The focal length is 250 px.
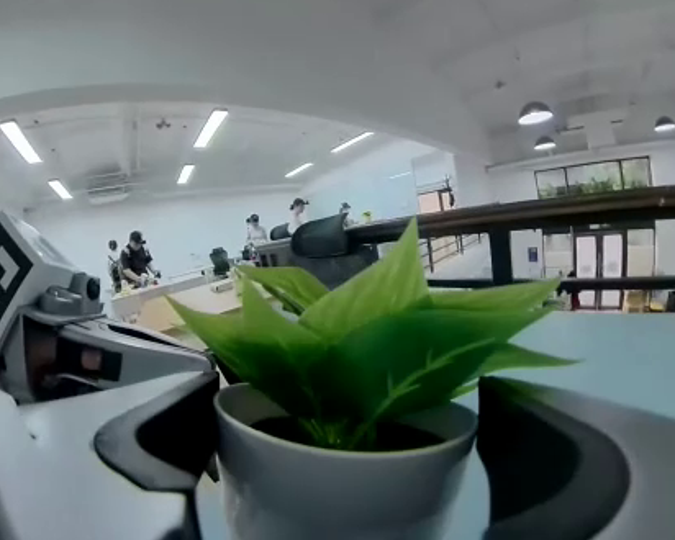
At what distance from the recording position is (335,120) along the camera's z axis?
2.351 meters

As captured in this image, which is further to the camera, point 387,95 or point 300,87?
point 387,95

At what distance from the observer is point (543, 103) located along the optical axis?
91.64 inches

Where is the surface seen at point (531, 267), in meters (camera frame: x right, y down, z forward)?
(5.886, -0.026, 6.316)

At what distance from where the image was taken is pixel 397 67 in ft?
8.896

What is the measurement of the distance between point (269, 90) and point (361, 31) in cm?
164.8

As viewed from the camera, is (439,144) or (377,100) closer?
(377,100)

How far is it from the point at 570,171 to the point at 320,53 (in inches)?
281.94

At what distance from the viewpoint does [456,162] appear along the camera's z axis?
182.78 inches

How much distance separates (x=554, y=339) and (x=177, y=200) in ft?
23.595

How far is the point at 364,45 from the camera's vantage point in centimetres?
226.1

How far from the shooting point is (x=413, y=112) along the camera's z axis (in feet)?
10.007

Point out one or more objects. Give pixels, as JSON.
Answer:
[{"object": "small white pot", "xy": [346, 511]}]

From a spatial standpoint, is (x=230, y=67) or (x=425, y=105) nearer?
(x=230, y=67)

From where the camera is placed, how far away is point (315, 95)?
6.574ft

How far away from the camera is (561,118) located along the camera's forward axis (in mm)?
3866

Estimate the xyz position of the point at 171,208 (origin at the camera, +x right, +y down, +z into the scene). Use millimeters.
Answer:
(-4248, -1528, 5537)

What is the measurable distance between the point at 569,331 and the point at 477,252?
201.05 inches
